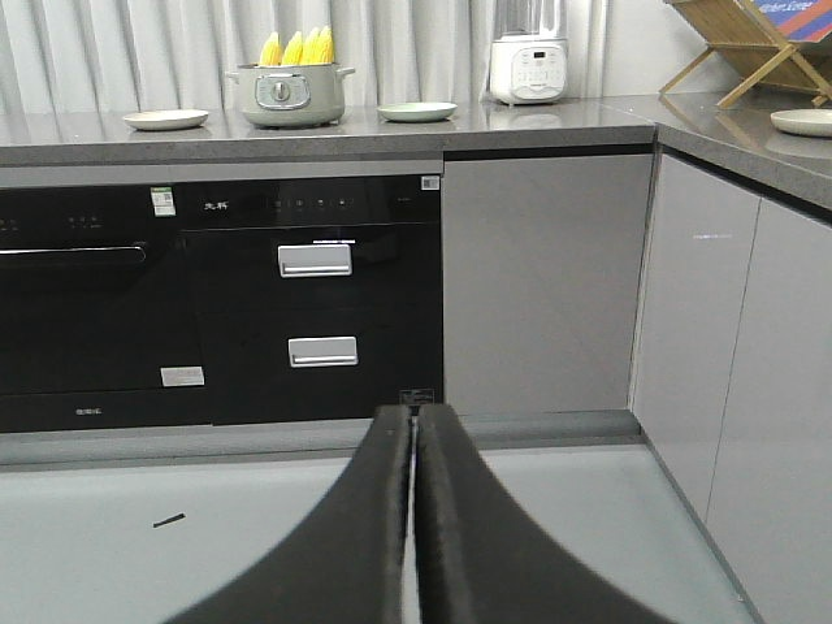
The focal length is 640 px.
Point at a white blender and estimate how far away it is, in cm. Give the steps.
Position in the image: (529, 26)
Edge pixels: (492, 52), (566, 52)
Size in pixels = 566 − 492 = 74 px
Physical size ≈ 20.4 cm
Distance = focal length × physical size / size in pixels = 640 × 20.4 / 74 = 176.4 cm
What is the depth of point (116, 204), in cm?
143.8
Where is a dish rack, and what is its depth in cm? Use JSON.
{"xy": [735, 29], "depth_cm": 157.8}
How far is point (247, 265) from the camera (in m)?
1.503
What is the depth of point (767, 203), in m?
0.981
